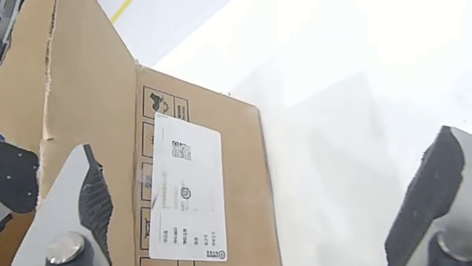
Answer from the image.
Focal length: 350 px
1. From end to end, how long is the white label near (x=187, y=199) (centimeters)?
12.9 cm
